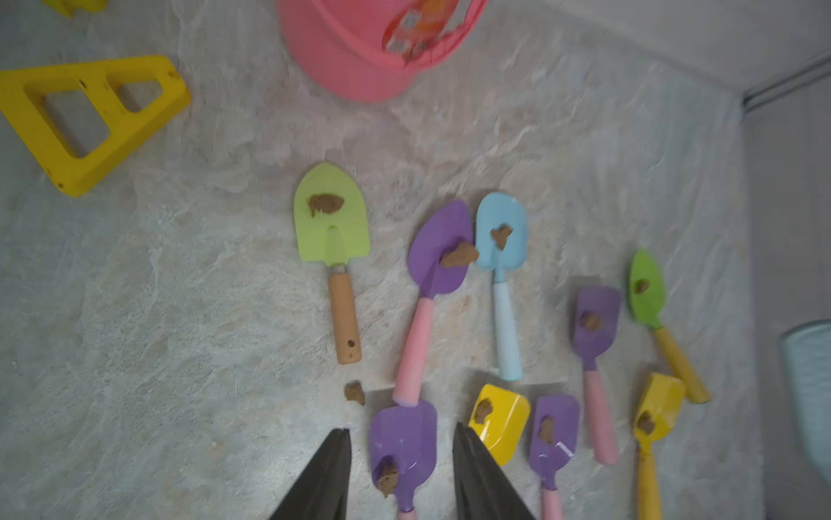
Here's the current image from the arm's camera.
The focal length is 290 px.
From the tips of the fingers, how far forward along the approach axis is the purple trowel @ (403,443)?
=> ~127 millimetres.
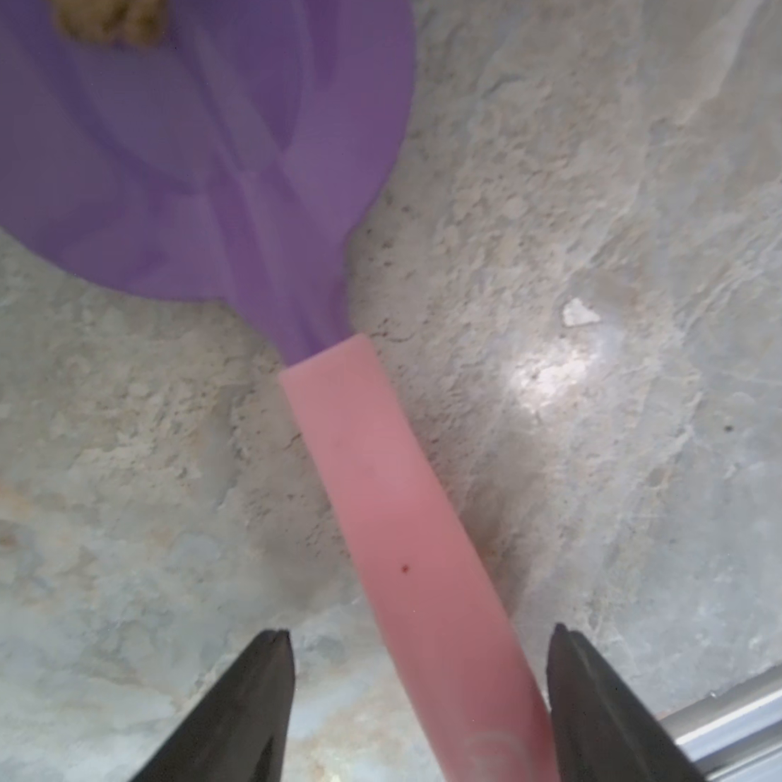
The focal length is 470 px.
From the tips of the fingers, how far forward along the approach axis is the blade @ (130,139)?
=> ~25 millimetres.
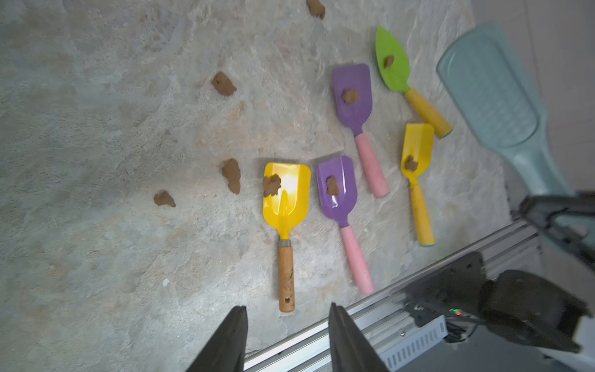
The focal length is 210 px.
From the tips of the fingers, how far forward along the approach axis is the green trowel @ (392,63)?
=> ~369 millimetres.
